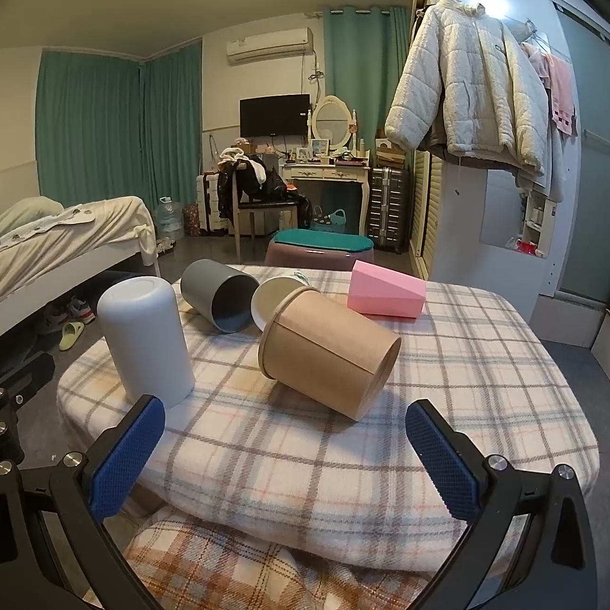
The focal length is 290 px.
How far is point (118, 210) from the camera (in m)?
1.367
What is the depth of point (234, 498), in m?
0.163
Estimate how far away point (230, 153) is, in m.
1.760
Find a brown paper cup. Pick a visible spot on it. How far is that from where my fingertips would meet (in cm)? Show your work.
Where the fingertips would meet: pixel (289, 395), depth ~ 12.9 cm
Brown paper cup: pixel (327, 352), depth ~ 19.6 cm
Forward = object depth - fingertip depth = 19.6 - 12.9 = 6.7 cm
Right of the fingertips ~ 2.7 cm
Down from the fingertips ~ -1.1 cm
Straight-line distance = sqrt(forward**2 + right**2 + down**2) = sqrt(6.7**2 + 2.7**2 + (-1.1)**2) = 7.3 cm
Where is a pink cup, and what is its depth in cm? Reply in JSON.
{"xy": [385, 291], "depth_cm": 33.9}
